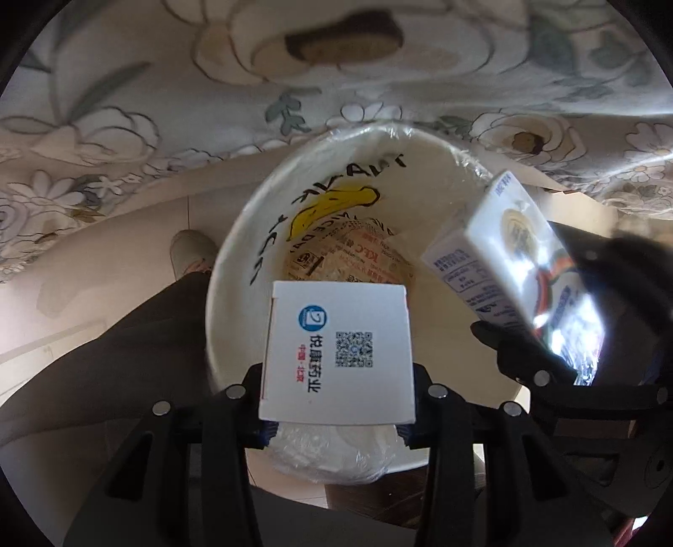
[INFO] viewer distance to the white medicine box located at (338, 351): 6.9cm
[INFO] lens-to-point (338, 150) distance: 14.3cm
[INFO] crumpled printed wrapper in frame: yes
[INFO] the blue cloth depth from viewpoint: not visible
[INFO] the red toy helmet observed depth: not found
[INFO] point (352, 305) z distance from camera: 7.6cm
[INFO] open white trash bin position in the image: (236, 261)
